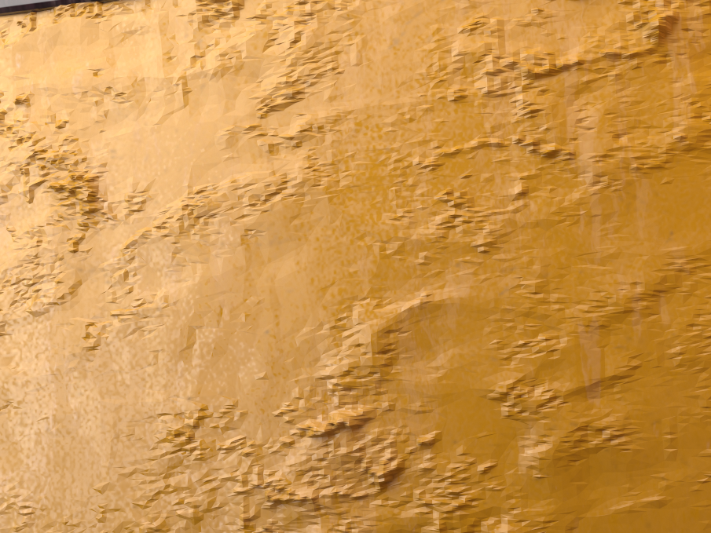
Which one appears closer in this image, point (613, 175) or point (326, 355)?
point (613, 175)

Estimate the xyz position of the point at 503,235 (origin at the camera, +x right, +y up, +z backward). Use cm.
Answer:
(21, 5, -96)

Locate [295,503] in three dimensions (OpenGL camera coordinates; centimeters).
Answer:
(-8, -35, -101)

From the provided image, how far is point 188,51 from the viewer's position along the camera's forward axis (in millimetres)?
1147

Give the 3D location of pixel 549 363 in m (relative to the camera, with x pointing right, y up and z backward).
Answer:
(0.27, -0.14, -0.91)

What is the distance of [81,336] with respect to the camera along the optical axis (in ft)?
3.78

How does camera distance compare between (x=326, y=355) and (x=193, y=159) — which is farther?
(x=193, y=159)

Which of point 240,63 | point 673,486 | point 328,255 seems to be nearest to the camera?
point 673,486

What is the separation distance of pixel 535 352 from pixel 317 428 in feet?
1.11

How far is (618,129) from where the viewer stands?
3.02 ft

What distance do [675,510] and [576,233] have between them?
0.42 m

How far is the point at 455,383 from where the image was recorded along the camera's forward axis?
959 mm

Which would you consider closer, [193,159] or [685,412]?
[685,412]

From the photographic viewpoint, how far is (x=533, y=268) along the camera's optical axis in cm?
94

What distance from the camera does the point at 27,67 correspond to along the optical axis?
1.23 meters

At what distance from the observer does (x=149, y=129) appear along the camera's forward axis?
3.79ft

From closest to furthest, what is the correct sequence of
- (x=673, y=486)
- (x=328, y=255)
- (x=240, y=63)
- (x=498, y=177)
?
(x=673, y=486), (x=498, y=177), (x=328, y=255), (x=240, y=63)

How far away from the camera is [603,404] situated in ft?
2.91

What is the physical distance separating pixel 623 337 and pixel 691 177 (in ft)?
0.81

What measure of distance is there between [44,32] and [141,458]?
26.9 inches

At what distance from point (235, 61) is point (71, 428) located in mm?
612

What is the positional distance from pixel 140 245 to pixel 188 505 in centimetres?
40

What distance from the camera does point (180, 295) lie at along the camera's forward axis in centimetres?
111
